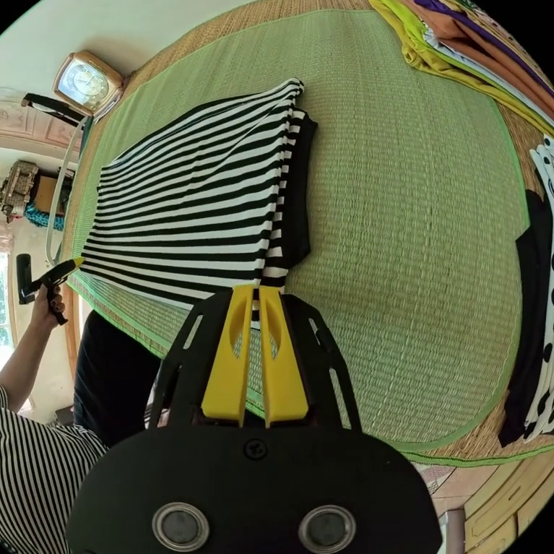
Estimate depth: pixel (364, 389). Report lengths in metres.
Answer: 0.167 metres
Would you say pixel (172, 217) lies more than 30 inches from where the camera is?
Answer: No
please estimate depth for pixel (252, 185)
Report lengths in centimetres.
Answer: 21.8 centimetres
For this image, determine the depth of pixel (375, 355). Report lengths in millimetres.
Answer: 168 millimetres
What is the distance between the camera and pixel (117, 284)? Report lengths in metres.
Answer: 0.337 metres
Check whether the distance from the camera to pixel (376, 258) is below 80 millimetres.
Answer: No
